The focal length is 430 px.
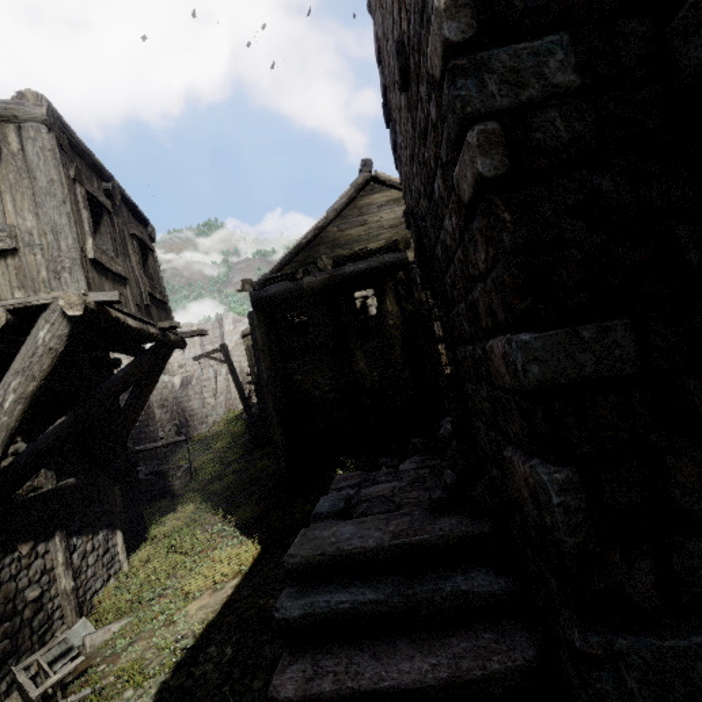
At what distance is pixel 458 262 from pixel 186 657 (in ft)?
19.8

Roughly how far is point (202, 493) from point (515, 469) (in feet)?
43.8

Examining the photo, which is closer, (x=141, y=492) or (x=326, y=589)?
(x=326, y=589)

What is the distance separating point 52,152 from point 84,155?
4.30 ft

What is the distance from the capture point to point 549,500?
244 cm

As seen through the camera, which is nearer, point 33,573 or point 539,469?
point 539,469

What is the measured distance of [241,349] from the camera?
36158 mm

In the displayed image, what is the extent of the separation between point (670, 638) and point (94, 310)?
21.4 feet

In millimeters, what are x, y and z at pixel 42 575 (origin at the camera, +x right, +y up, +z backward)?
(-5006, -3636, -7076)

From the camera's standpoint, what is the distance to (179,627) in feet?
21.5

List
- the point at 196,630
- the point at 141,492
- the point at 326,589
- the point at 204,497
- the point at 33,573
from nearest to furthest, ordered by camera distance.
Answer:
the point at 326,589 → the point at 196,630 → the point at 33,573 → the point at 204,497 → the point at 141,492

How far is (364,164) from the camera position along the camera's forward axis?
14.0 m

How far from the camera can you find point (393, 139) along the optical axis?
24.9 ft

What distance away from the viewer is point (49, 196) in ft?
18.7

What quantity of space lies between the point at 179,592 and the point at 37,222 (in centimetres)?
629

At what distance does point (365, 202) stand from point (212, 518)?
419 inches

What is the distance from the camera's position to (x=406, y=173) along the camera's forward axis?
6.96 metres

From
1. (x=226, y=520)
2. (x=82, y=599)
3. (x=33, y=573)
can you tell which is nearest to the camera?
(x=33, y=573)

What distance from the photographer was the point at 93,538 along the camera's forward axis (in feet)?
28.8

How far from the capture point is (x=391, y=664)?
364cm

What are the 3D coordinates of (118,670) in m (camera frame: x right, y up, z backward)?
(-3.12, -4.29, -5.88)

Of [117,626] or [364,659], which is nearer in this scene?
[364,659]

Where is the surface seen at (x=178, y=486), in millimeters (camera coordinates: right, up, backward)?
(-6737, -5300, -17035)
